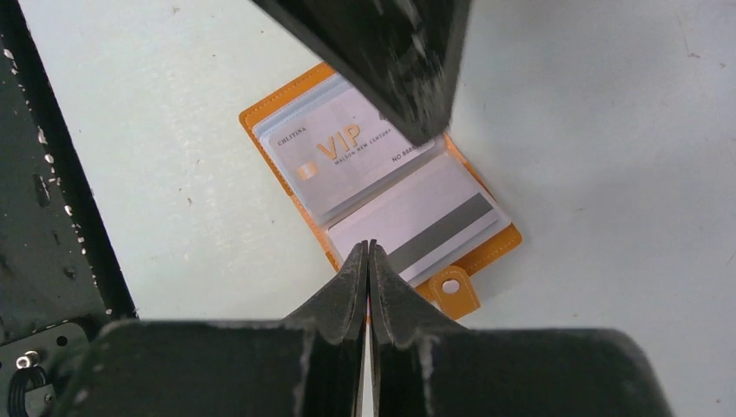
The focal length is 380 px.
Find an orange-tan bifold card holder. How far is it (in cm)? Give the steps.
Location: (374, 187)
Edges: (302, 76), (470, 311)
Apparent span = √((470 - 302)² + (311 - 76)²) = 289 px
Actual span ≈ 17.1 cm
Depth = focal length · actual span / apparent span = 380 · 17.1 / 289 = 22.5 cm
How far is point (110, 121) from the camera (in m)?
0.229
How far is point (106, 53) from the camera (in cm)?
22.8
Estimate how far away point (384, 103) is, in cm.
10.5
